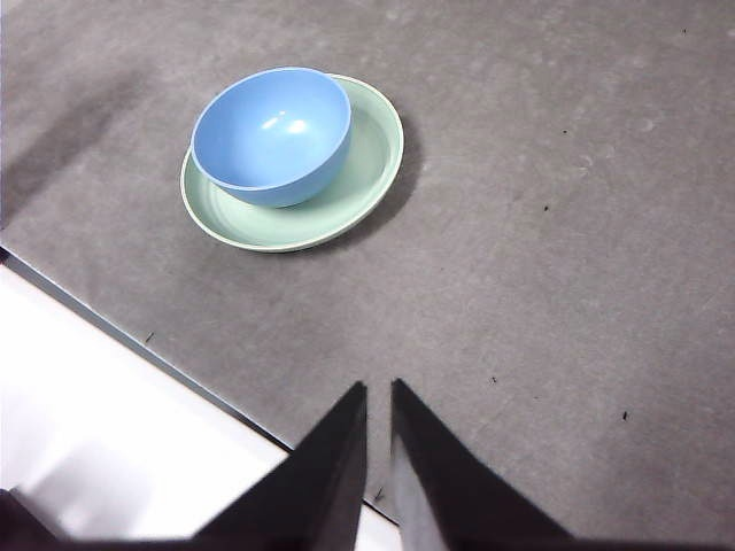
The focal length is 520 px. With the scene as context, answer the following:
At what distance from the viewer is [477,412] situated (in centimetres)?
34.1

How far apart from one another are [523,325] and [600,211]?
0.374 ft

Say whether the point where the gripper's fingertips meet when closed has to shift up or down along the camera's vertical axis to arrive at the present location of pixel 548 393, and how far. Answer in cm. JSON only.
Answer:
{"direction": "down", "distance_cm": 4.9}

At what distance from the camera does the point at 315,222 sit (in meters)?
0.43

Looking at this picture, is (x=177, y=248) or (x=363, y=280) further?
(x=177, y=248)

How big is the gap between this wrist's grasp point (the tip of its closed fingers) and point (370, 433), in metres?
0.23

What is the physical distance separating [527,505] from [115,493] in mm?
365

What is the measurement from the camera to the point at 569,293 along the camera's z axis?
1.217 ft

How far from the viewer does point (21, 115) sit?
1.901 ft

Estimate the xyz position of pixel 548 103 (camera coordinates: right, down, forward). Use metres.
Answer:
(0.152, -0.151, 0.461)

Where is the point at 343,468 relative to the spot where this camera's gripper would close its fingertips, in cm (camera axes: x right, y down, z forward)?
(-0.6, 0.2, -3.8)

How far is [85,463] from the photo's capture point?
0.37 metres

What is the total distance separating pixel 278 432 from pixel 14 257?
319 mm

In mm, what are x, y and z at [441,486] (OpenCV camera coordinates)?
(10, 32, 77)

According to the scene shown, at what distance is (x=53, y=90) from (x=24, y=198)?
6.29 inches

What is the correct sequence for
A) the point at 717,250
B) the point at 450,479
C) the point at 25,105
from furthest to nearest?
the point at 25,105, the point at 717,250, the point at 450,479

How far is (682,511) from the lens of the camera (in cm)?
29.5

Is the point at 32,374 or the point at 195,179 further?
the point at 195,179

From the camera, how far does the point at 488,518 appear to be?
0.230 feet

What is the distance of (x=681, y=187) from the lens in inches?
15.69

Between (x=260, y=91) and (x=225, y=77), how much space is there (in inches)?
4.72

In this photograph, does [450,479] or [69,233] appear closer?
[450,479]

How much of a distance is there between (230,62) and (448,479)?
0.58m

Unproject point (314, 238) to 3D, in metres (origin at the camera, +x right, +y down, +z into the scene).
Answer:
(-0.049, -0.028, 0.402)

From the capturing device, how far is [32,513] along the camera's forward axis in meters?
0.36

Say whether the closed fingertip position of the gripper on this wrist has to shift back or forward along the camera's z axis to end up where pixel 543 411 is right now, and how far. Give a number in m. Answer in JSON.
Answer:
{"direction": "forward", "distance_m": 0.212}

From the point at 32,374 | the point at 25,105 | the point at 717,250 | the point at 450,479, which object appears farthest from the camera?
the point at 25,105
